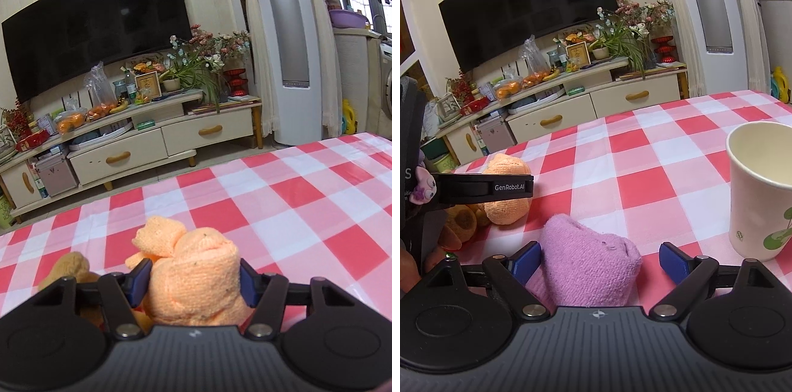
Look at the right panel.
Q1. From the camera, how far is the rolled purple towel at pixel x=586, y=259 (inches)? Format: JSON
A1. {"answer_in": 5}

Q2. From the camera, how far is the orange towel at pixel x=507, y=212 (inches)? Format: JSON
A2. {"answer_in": 9}

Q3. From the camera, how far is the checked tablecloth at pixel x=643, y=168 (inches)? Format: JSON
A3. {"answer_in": 10}

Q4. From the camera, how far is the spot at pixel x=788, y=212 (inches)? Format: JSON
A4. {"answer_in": 3}

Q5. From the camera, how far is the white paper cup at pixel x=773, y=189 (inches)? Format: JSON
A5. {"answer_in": 3}

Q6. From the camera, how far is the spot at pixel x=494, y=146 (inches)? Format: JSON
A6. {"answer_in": 51}

